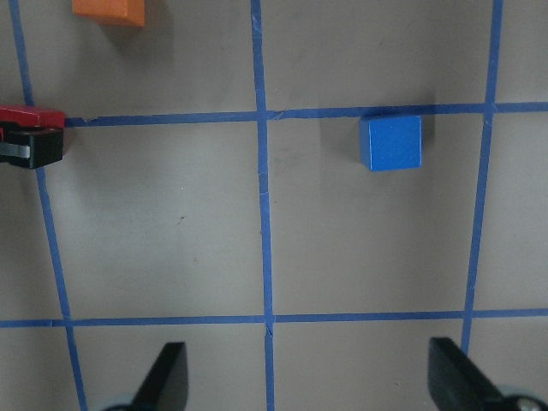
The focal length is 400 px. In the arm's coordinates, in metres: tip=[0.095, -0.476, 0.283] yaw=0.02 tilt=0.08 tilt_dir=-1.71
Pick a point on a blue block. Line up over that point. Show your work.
Blue block: pixel (390, 140)
Where the gripper would land: (291, 210)
Offset right in the image: about 0.094 m
Offset up in the image: about 0.076 m
Image right, in the arm's axes = (cos(yaw), sin(yaw)) = (cos(0.02), sin(0.02)) = (1.000, 0.020)
Image up, in the arm's axes = (-sin(yaw), cos(yaw)) = (-0.020, 1.000)
Move = offset right * image right + offset up * image up = 0.094 * (1.000, 0.020) + 0.076 * (-0.020, 1.000) = (0.092, 0.078) m
New position = tip + move = (0.095, -0.476) + (0.092, 0.078) = (0.187, -0.398) m
Distance to move = sqrt(0.092^2 + 0.078^2) = 0.121 m
Already lined up (within 0.02 m)? 0.121 >= 0.02, so no
